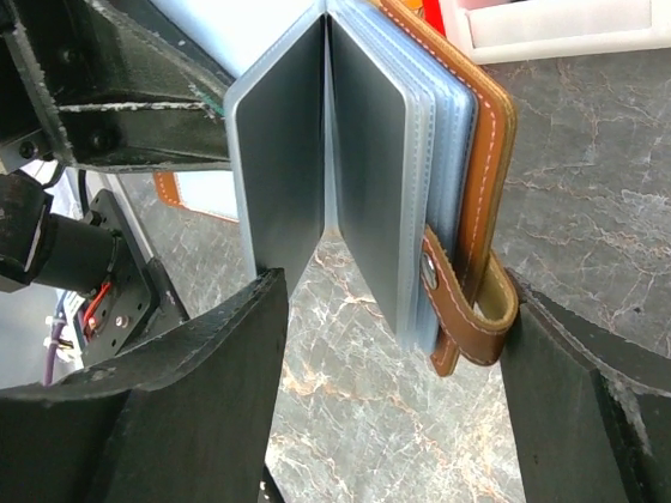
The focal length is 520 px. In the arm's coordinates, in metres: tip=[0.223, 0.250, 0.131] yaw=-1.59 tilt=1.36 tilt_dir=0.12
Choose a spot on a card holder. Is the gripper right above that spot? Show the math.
Card holder: pixel (459, 274)
Going straight down, the gripper lands at: (389, 277)
Gap right in the image: about 0.027 m
Gap up in the image: about -0.006 m
Image right, in the arm's axes = (cos(yaw), sin(yaw)) = (cos(-1.59), sin(-1.59)) = (-0.019, -1.000)
Image up, in the arm's axes = (-sin(yaw), cos(yaw)) = (1.000, -0.019)
Move = gap right * image right + gap up * image up = 0.027 * (-0.019, -1.000) + (-0.006) * (1.000, -0.019) = (-0.007, -0.027) m
Goal = tip + move = (0.223, 0.250) + (-0.007, -0.027) = (0.216, 0.223) m
Length of the move = sqrt((-0.007)^2 + (-0.027)^2) = 0.028 m
Lined up (within 0.02 m)? 0.028 >= 0.02, so no
